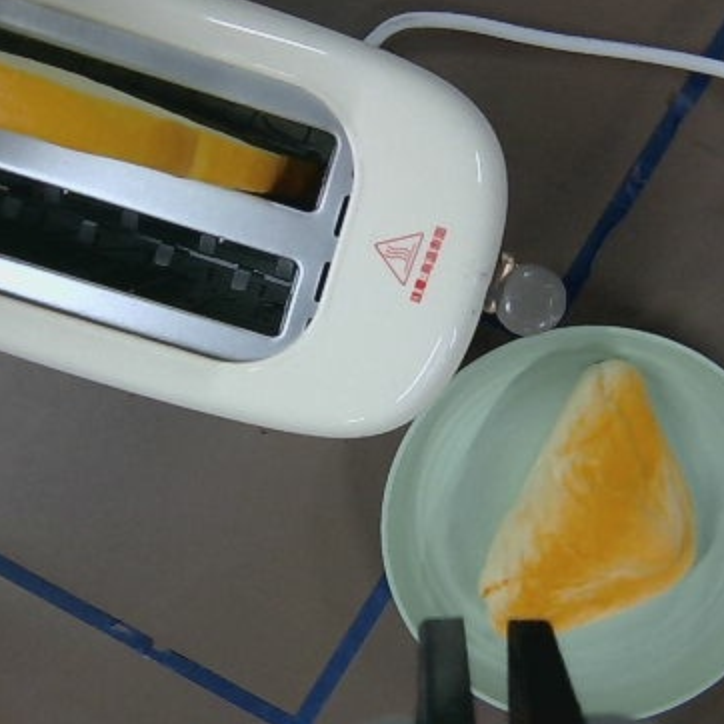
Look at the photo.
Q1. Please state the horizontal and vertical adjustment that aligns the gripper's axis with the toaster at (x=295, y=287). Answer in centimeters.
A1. 5.1 cm to the left, 6.0 cm up

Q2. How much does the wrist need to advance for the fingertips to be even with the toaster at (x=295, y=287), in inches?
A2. 5.6 in

